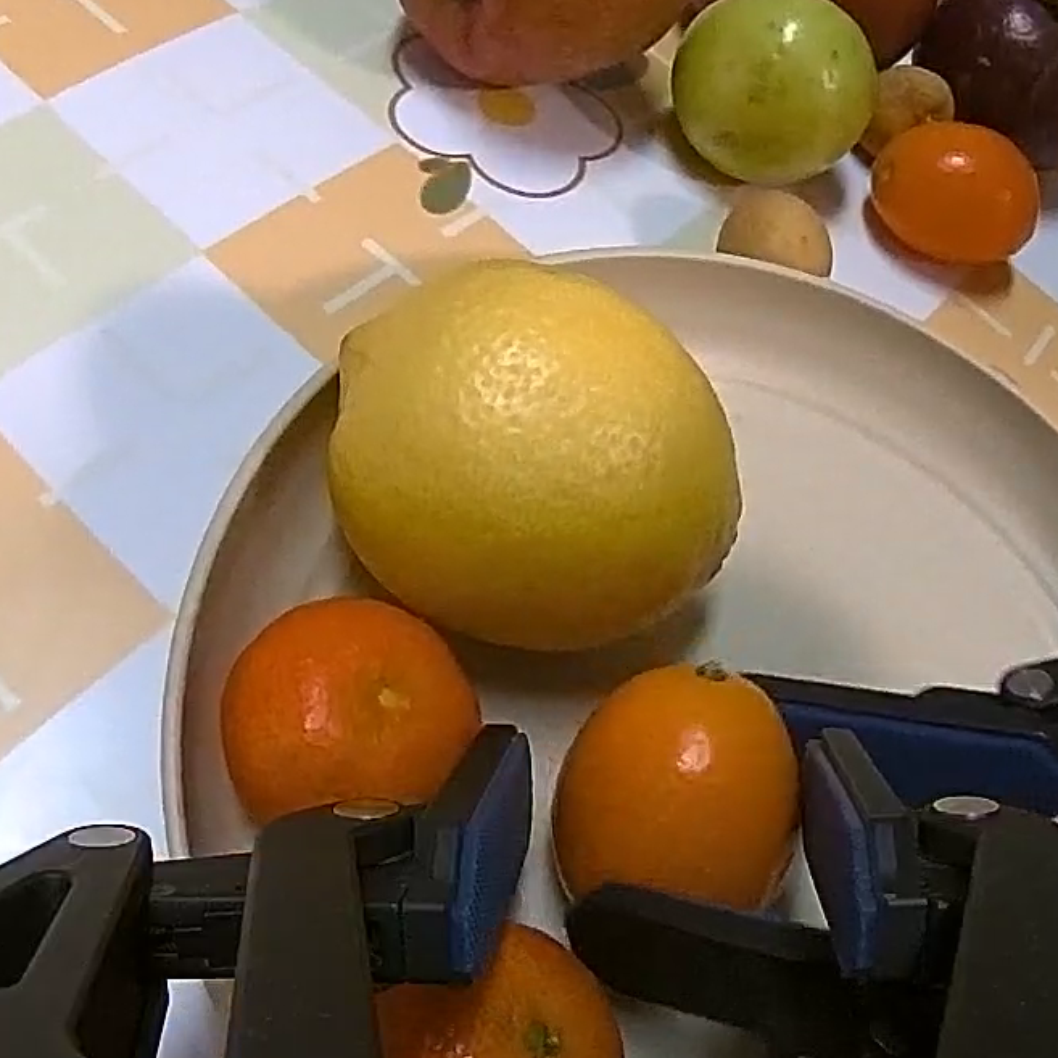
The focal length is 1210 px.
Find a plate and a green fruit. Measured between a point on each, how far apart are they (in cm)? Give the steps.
Plate: pixel (1004, 414), depth ~ 23.6 cm
Green fruit: pixel (773, 84), depth ~ 25.4 cm
Offset in the image plane ~ 8.5 cm
Depth offset = 25.4 - 23.6 = 1.8 cm
Distance = sqrt(offset in the image plane**2 + depth offset**2) = sqrt(8.5**2 + 1.8**2) = 8.7 cm
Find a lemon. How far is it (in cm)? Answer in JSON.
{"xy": [537, 454], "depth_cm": 15.8}
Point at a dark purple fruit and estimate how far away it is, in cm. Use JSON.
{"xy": [1028, 68], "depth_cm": 28.9}
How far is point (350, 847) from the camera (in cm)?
9.7
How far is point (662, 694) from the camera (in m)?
0.16
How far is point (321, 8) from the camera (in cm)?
26.1
